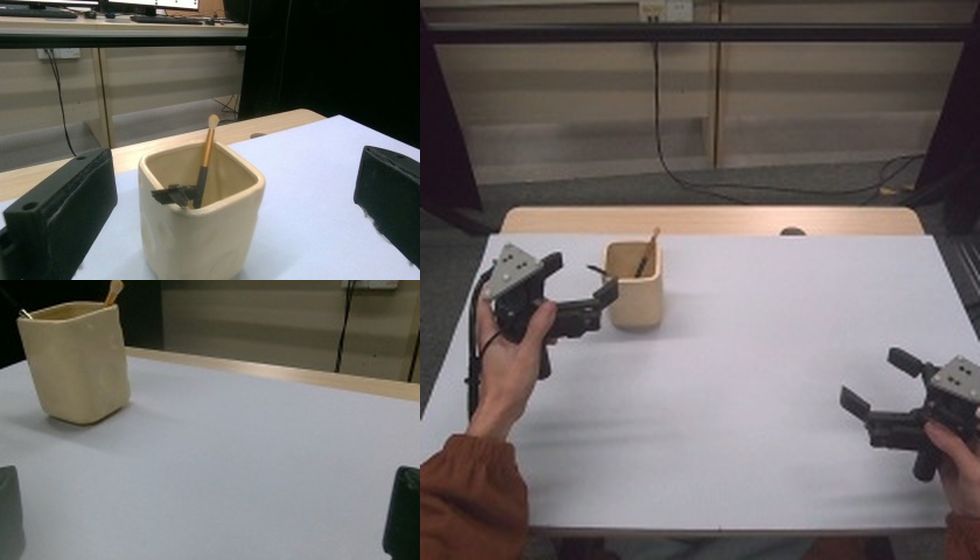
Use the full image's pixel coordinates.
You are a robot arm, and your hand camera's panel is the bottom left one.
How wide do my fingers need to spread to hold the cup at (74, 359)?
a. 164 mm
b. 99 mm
b
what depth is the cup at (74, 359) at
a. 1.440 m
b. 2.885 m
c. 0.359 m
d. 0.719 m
c
